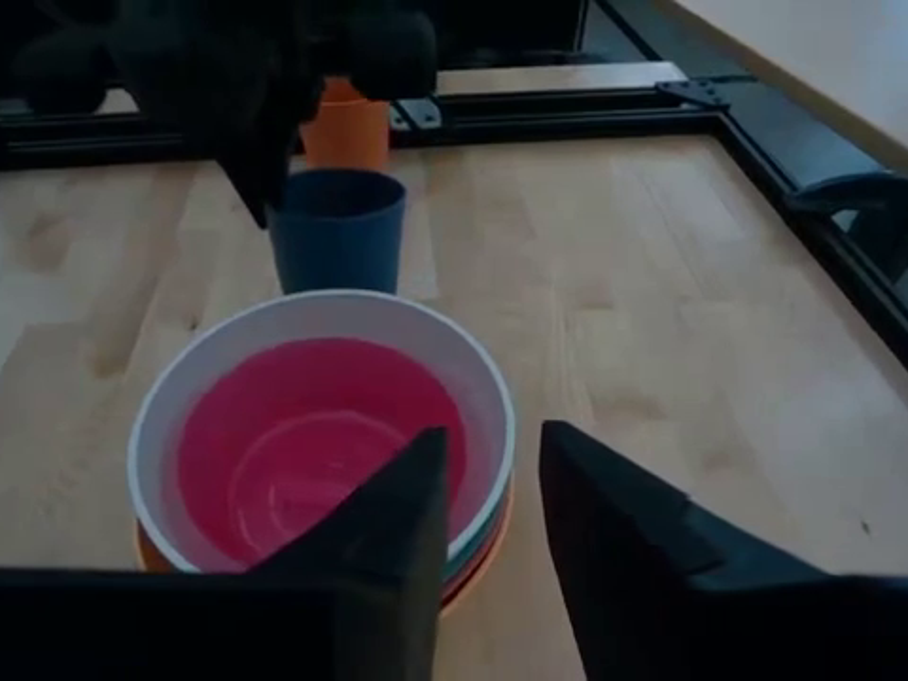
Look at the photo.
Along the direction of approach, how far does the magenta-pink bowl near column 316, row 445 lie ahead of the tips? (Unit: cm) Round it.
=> 17 cm
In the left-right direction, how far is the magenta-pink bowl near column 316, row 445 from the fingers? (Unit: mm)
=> 70 mm left
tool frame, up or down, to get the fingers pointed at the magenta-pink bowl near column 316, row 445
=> down
